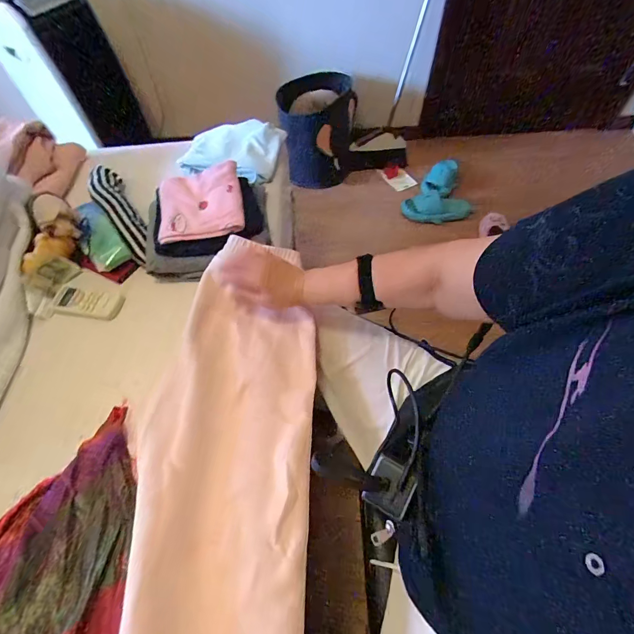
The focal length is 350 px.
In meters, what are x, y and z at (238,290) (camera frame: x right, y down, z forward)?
(-0.127, -0.043, 0.564)

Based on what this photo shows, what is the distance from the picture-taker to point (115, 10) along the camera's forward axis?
1.256m

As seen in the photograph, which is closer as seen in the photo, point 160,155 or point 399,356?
point 399,356

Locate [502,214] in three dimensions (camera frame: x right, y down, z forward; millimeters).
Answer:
(761, -418, 1447)

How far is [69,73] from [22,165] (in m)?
0.804

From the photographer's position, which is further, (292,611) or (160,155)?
(160,155)

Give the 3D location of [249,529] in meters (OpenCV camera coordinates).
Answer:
(-0.090, 0.284, 0.461)

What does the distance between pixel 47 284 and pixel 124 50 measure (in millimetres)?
1269

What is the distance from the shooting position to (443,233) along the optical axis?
4.999 feet

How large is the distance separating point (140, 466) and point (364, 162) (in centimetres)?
176.3

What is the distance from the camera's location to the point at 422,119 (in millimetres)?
1415

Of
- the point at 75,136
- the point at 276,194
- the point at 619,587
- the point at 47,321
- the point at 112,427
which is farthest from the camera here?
the point at 75,136

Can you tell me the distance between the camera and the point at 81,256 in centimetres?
68.0

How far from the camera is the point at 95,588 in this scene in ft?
1.383

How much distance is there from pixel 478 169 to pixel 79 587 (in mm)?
1704

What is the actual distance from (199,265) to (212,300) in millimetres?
109

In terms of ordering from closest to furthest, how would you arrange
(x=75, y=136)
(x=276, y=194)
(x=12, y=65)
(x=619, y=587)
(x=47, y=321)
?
(x=619, y=587), (x=47, y=321), (x=276, y=194), (x=12, y=65), (x=75, y=136)

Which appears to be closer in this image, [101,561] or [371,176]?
[101,561]

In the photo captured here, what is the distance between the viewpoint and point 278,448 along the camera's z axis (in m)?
0.520

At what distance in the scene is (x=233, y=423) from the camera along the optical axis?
1.760 ft

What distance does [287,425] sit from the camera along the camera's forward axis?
53.2 centimetres

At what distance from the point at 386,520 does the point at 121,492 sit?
0.357 m

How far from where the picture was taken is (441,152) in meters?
1.557
